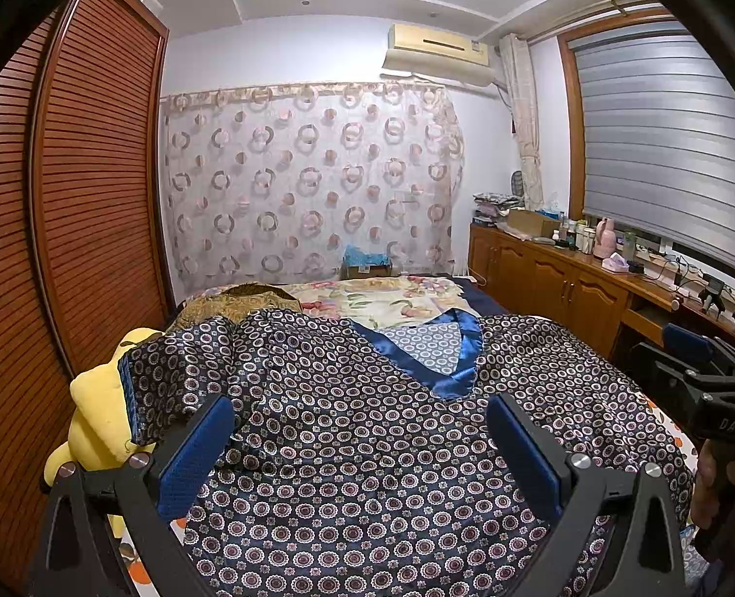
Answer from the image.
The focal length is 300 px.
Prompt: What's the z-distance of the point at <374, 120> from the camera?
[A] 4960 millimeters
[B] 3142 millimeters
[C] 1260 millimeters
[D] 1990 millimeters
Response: D

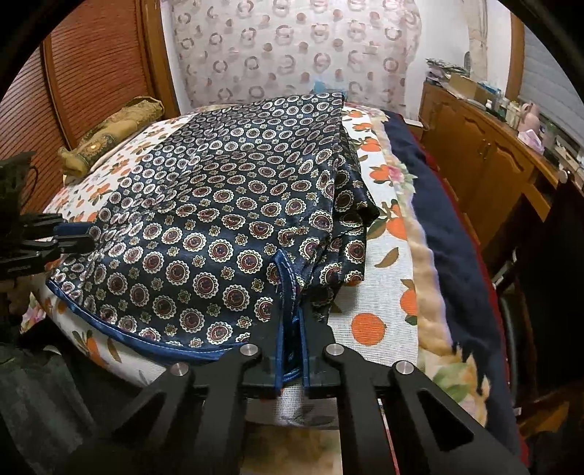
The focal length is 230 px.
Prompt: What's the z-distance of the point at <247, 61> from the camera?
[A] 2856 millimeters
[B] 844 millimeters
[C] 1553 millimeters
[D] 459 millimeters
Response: C

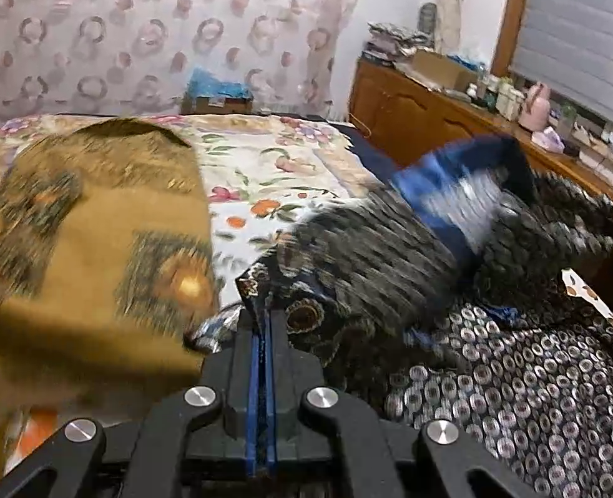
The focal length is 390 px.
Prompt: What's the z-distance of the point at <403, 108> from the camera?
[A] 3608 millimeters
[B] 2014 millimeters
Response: B

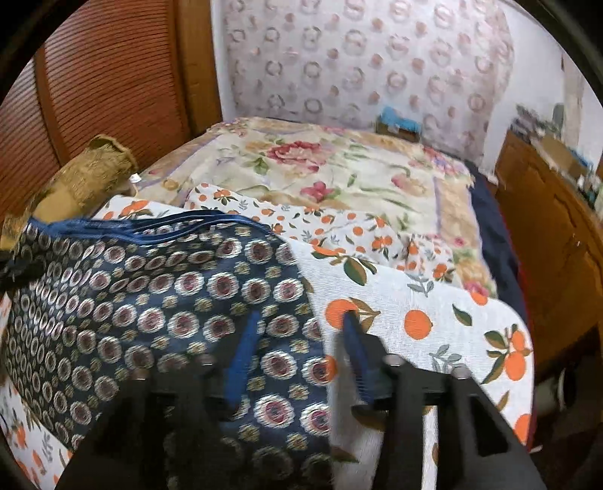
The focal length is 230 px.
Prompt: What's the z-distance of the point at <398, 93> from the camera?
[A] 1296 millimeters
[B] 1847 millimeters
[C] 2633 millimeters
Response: A

